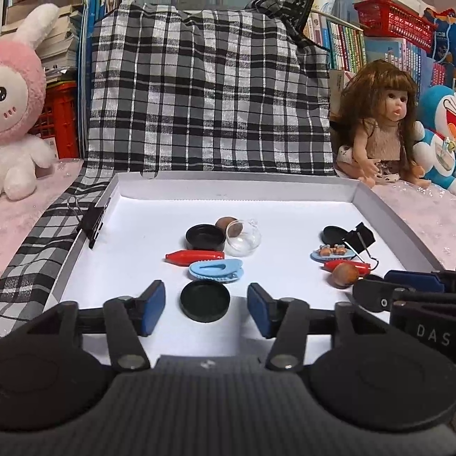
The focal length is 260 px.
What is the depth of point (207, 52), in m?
0.336
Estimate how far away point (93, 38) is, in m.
0.293
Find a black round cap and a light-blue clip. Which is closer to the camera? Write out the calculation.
Black round cap: at (205, 300), depth ~ 17.0 cm
Light-blue clip: at (216, 269), depth ~ 19.0 cm
Depths: 17.0 < 19.0
Closer to the camera: black round cap
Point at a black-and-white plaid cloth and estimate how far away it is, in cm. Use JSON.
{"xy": [210, 91], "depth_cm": 35.7}
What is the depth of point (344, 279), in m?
0.183
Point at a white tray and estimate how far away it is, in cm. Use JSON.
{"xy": [150, 214], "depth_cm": 26.4}
